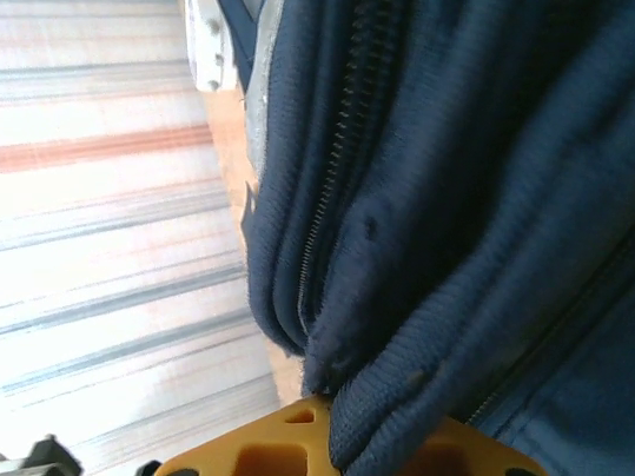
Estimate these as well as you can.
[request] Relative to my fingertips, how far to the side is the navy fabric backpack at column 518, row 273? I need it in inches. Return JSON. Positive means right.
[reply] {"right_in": 0.8}
